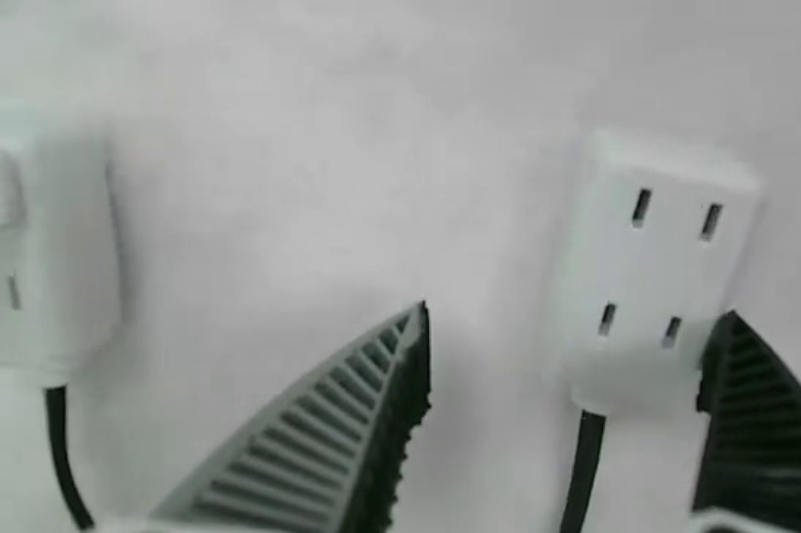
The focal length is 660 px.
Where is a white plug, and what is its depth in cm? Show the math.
Pixel: (662, 220)
Edges: (612, 412), (681, 146)
Span in pixels = sqrt((681 - 612)**2 + (412 - 146)**2) = 275 px
Actual span ~ 5.9 cm
Depth = focal length * actual span / span in pixels = 660 * 5.9 / 275 = 14.2 cm
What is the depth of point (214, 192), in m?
0.149
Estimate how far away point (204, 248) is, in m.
0.153
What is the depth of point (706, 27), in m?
0.129
